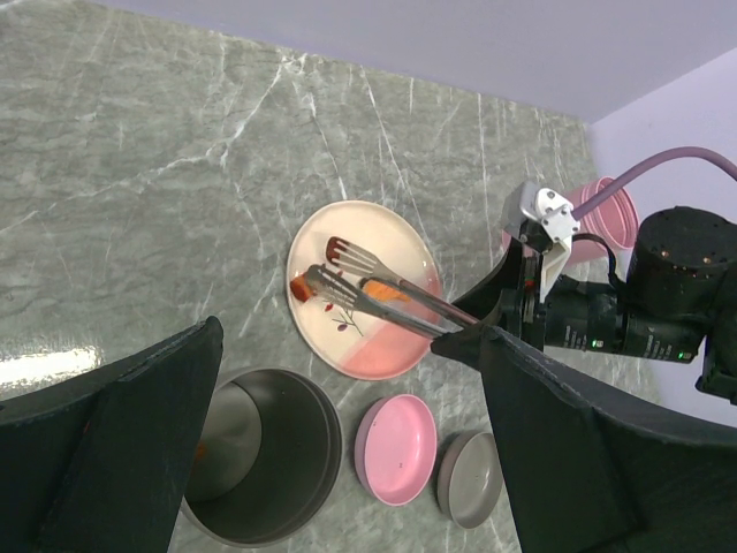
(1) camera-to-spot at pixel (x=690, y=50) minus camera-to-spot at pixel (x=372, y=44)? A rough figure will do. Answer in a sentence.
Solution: The difference in camera distance, the spot at pixel (x=690, y=50) minus the spot at pixel (x=372, y=44), is 17 cm.
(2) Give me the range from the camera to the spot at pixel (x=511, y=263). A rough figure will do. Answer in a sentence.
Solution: The camera's distance to the spot at pixel (x=511, y=263) comes out to 39 cm.
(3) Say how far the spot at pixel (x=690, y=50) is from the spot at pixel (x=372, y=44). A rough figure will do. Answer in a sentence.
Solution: The 3D distance between the spot at pixel (x=690, y=50) and the spot at pixel (x=372, y=44) comes to 58 cm.
